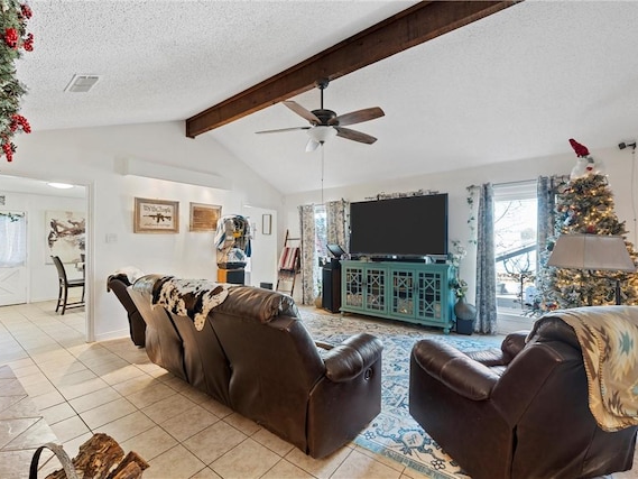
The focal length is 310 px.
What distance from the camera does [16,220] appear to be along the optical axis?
241 inches

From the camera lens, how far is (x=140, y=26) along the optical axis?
6.27 ft

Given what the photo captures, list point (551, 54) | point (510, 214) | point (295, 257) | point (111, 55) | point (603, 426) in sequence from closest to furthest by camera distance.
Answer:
point (603, 426), point (111, 55), point (551, 54), point (510, 214), point (295, 257)

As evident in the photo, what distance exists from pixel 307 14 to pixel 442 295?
3704 mm

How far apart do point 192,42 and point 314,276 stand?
15.6 feet

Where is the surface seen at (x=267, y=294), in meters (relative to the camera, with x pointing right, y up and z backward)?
(-0.27, -0.29, -1.64)

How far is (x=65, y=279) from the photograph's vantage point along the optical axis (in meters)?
5.26

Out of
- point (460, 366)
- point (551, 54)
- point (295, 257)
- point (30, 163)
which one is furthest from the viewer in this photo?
point (295, 257)

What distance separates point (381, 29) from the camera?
8.75ft

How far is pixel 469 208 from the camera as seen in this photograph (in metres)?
4.65

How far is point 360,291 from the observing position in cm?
525

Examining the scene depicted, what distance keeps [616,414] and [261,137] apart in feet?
16.2

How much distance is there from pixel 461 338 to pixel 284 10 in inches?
163

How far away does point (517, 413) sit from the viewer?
134 cm

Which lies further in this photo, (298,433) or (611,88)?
(611,88)

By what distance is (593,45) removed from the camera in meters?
2.56

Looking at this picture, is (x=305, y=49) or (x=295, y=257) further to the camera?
(x=295, y=257)

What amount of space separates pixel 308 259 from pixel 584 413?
206 inches

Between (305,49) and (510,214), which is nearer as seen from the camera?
(305,49)

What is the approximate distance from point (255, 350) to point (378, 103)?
128 inches

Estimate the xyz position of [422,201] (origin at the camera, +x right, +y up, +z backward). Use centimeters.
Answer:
(156, 58, -473)

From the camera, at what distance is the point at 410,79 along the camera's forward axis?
3324 mm

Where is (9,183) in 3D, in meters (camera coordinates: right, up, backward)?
(-5.55, 1.00, -5.51)
